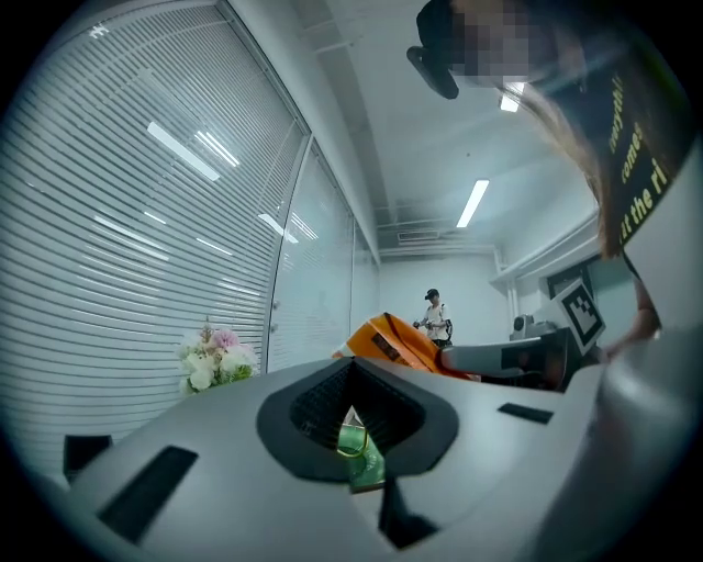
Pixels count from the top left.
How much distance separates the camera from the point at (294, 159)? About 0.84 metres.
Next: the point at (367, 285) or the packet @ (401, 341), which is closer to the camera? The packet @ (401, 341).
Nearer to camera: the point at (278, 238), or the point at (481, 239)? The point at (278, 238).
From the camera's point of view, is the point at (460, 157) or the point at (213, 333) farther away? The point at (460, 157).
